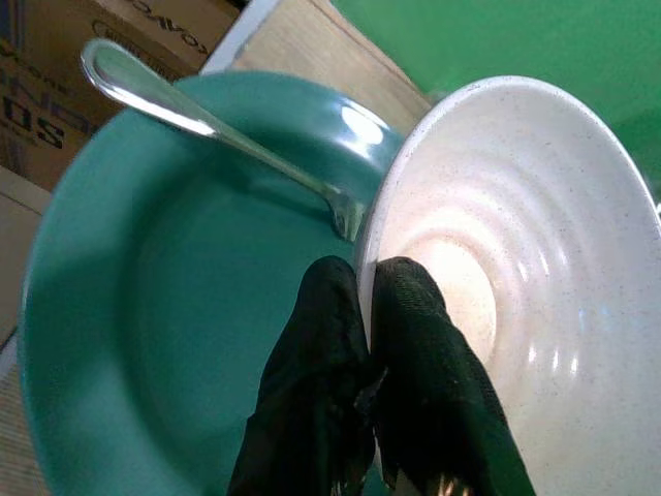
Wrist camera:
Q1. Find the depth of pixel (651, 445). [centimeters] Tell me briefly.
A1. Pixel (651, 445) lies at roughly 13.8 cm from the camera.

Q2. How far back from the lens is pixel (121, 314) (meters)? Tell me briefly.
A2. Relative to the camera, pixel (121, 314) sits at a depth of 0.139 m.

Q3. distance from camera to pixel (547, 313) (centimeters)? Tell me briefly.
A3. Along the camera's viewing axis, pixel (547, 313) is 16.5 cm out.

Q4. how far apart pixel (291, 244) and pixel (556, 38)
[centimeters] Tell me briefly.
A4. The distance separating pixel (291, 244) and pixel (556, 38) is roughly 22.0 cm.

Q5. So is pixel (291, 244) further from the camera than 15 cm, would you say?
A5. Yes

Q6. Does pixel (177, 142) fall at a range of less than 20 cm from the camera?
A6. Yes

